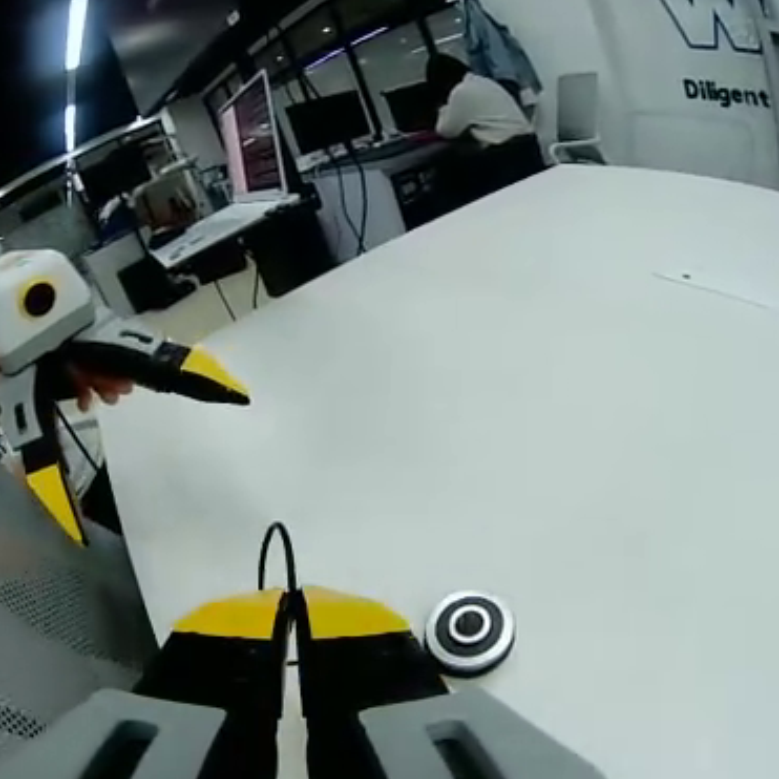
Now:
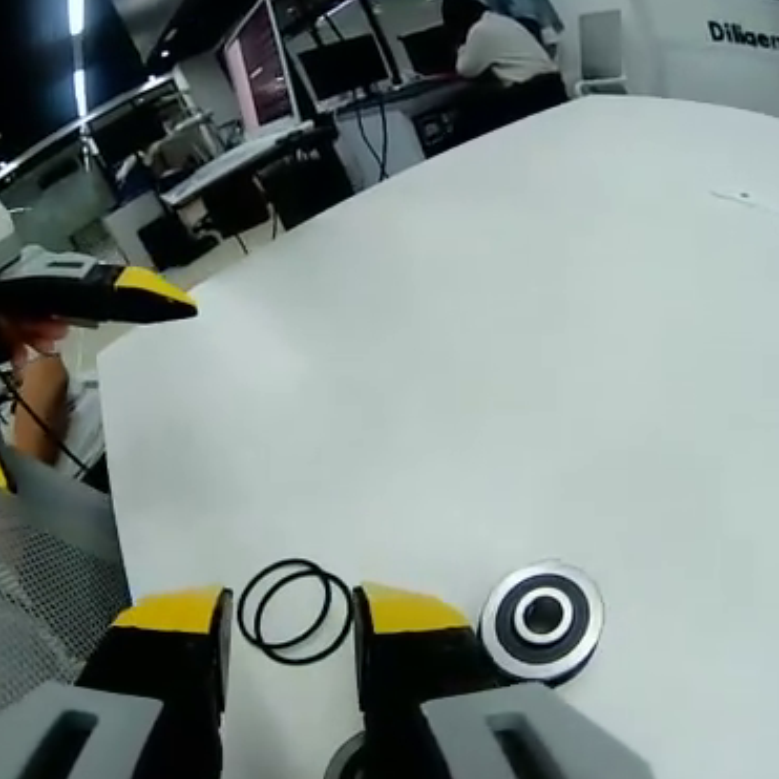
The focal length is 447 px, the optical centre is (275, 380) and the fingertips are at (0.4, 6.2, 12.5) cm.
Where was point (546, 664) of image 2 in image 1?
[472, 657]
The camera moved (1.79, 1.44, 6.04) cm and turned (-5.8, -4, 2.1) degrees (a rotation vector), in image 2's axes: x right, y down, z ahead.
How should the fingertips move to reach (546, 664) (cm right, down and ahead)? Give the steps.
Match in image 1: (472, 657)
Lens distortion: large, but it has little effect on this depth
Corrected for the turn = (472, 657) rotated by (5.8, 4, -2.1) degrees = (508, 598)
Disparity in y = 598 - 664 = -66 px
Pixels from centre = 598 - 380 = 218 px
Depth = (focal length · move down - pixels from centre · move ahead) / disparity = (447 · 1.44 - 218 · 6.04) / (-66) = (643.68 - 1316.72) / (-66) = -673.04 / (-66) = 10.2 cm
Right of the camera ≈ 8.7 cm
Down from the camera ≈ 9.1 cm
Offset = (right, down, depth) - fingertips = (8.7, 9.1, 10.2) - (0.4, 6.2, 12.5) = (8.3, 2.9, -2.3) cm
Would the fingertips close on that exact spot? no
